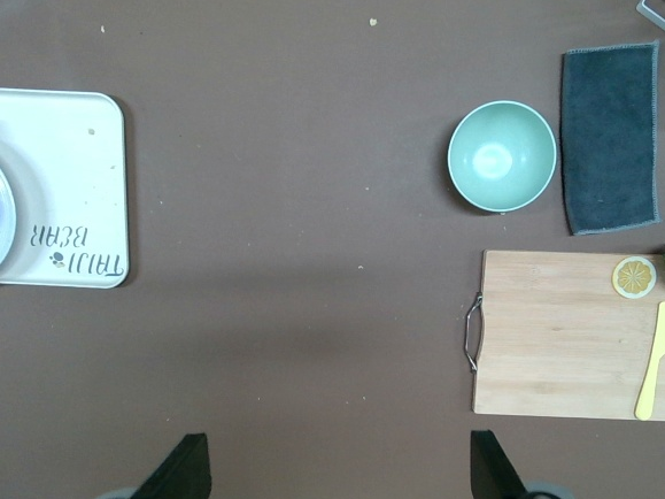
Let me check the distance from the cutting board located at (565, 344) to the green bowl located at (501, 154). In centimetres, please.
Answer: 28
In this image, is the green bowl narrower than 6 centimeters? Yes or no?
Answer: no
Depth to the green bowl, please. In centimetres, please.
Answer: 58
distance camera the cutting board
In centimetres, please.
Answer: 62
